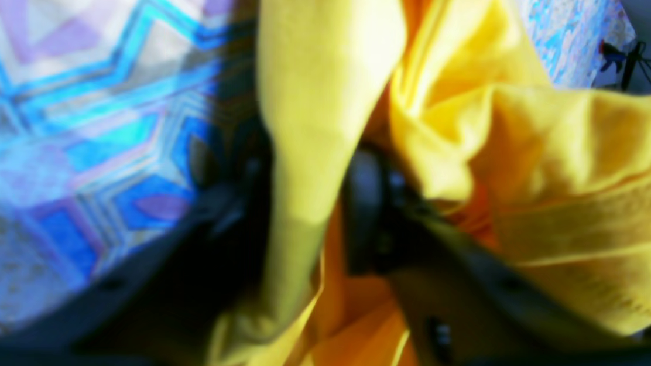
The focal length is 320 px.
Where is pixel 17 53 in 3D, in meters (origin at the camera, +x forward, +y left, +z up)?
(0.062, 0.061, 0.026)

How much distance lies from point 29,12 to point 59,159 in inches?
1.20

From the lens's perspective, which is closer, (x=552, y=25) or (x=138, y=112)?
(x=138, y=112)

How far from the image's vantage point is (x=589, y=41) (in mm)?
603

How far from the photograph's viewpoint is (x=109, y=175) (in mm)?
80

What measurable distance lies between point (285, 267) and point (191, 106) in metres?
0.054

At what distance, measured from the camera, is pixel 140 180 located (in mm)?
86

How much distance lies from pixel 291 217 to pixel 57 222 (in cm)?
5.7

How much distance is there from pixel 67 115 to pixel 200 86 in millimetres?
32

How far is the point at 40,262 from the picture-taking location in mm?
75

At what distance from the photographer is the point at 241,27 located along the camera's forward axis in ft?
0.304

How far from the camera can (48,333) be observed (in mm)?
48

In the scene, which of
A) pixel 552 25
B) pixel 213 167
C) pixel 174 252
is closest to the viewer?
pixel 174 252

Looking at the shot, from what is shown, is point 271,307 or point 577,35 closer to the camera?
point 271,307

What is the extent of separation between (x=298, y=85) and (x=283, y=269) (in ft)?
0.172

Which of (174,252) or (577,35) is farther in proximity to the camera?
(577,35)

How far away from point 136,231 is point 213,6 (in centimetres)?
6.6

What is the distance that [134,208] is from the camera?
87 millimetres

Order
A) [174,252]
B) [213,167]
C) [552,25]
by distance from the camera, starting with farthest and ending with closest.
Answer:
1. [552,25]
2. [213,167]
3. [174,252]

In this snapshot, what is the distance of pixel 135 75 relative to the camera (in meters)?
0.078

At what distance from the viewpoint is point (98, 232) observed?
3.24 inches

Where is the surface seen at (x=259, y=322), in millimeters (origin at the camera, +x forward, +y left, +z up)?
(100, 21, -44)

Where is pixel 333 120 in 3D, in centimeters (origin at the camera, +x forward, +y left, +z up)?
(8.2, -0.2, 1.6)
